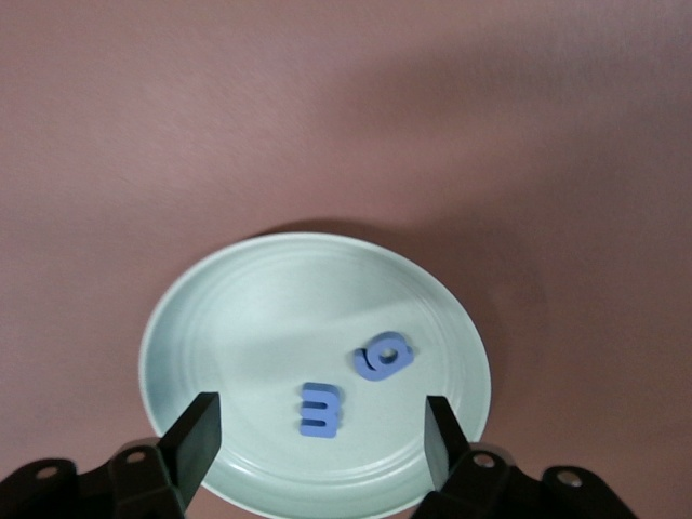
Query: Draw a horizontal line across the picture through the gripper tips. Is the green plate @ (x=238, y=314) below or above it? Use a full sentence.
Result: The green plate @ (x=238, y=314) appears above the gripper tips in the picture.
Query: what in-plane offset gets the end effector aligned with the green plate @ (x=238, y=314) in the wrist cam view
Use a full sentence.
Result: For a straight-on approach to the green plate, shift the end effector 0.056 meters to the left and 0.025 meters up.
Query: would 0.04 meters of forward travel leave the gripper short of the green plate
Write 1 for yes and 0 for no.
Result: 1
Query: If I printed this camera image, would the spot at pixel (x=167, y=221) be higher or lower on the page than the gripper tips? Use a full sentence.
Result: In the camera image, the spot at pixel (x=167, y=221) appears higher than the gripper tips.
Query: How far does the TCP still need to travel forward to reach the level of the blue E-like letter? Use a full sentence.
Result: The approach depth from the fingertips to the blue E-like letter is about 0.094 meters.
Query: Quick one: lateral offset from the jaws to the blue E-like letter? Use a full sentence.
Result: The lateral offset of the blue E-like letter from the gripper fingertips is 0.008 meters to the left.
